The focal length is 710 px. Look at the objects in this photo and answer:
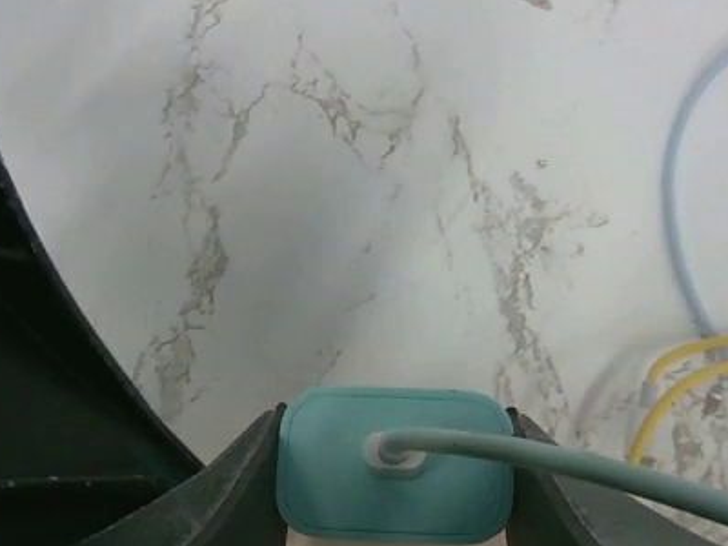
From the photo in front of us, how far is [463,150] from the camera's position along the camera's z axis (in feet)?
0.758

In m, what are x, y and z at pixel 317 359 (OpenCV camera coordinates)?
(-0.013, 0.026, 0.210)

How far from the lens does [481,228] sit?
222 millimetres

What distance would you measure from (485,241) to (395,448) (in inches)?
4.37

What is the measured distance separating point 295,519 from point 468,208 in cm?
12.7

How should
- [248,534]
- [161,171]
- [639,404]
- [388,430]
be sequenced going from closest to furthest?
[248,534] → [388,430] → [639,404] → [161,171]

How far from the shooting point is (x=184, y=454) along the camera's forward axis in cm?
14.8

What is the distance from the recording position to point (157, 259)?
0.223 metres

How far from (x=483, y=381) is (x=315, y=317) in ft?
0.174

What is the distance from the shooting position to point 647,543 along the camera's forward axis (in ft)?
0.252

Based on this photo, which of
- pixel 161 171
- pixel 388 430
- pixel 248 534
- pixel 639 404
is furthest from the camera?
pixel 161 171

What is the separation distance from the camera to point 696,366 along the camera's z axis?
8.02 inches

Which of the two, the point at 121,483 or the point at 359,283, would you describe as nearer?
the point at 121,483

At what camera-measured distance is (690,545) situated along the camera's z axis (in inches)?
3.00

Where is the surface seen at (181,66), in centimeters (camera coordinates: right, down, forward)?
(-6.0, -6.8, 24.6)

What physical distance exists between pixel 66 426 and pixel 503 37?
187 mm

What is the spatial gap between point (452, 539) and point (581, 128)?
0.156 m

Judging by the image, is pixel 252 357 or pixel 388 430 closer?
pixel 388 430

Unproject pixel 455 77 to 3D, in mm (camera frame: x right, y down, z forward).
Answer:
(31, -64, 240)

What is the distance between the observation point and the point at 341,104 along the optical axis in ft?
0.782

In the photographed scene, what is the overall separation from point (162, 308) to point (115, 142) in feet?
0.194

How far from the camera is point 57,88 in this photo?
9.64 inches

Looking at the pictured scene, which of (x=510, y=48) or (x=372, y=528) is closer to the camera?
(x=372, y=528)
